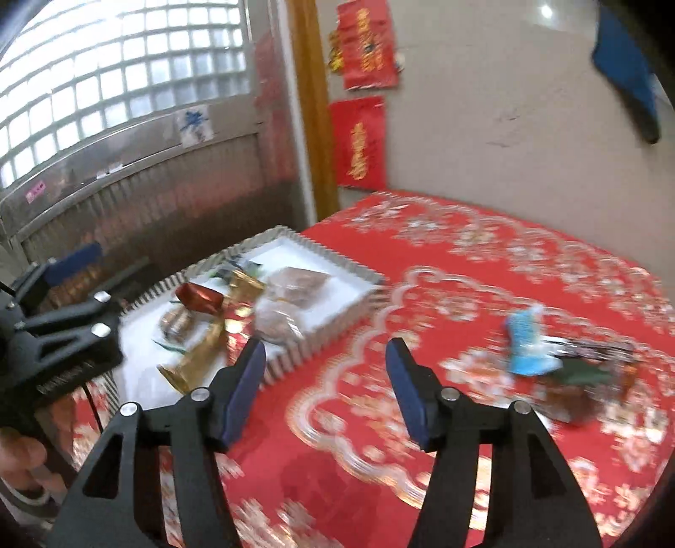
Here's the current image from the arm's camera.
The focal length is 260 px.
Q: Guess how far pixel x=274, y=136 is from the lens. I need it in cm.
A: ~60.2 centimetres
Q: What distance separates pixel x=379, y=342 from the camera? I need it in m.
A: ~0.257 metres
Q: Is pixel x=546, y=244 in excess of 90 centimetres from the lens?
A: nope
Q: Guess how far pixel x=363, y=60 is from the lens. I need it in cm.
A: ~49.2 centimetres
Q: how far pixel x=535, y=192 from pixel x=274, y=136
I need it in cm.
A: ~65.4 centimetres
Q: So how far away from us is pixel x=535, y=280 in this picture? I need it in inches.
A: ~11.5 inches
